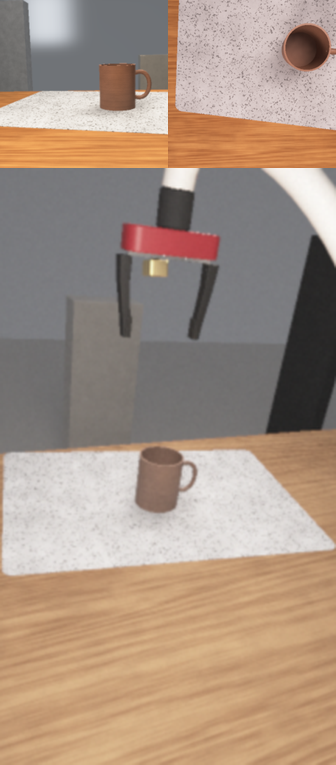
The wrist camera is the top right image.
<question>Tell me the distance between the camera and pixel 324,25. Answer in cm. Answer in JSON.</question>
<answer>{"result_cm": 38.5}</answer>
<question>Give the 3D distance separating the mug located at 307,47 and pixel 239,4. Answer in cm. Answer in JSON.</question>
<answer>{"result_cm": 18.7}</answer>
<question>How far from the camera would you say the mug located at 307,47 is in cm? Answer in JSON.</question>
<answer>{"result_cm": 39.4}</answer>
<question>How far off is pixel 314,155 from whoever took this picture in cm? Answer in JSON.</question>
<answer>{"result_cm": 44.1}</answer>
<question>What's the distance to pixel 239,4 from the camera position in cm? Answer in JSON.</question>
<answer>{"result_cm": 40.4}</answer>
